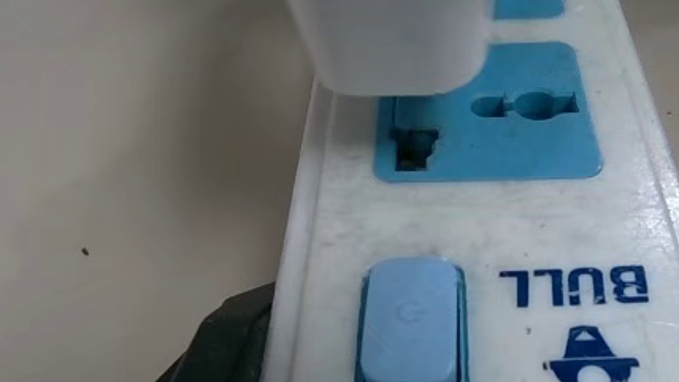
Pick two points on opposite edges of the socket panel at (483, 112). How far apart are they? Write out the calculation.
Actual span ≈ 3.2 cm
Edge pixels: (377, 117), (587, 109)
Apparent span = √((587 - 377)² + (117 - 109)²) = 210 px
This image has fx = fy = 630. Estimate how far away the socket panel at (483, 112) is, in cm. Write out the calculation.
Distance from the camera = focal length · actual span / apparent span = 630 · 3.2 / 210 = 9.6 cm
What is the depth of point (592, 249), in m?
0.080
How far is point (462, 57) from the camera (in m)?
0.081
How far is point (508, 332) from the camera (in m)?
0.074
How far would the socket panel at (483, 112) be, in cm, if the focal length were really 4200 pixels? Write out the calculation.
Distance from the camera = focal length · actual span / apparent span = 4200 · 3.2 / 210 = 64.0 cm
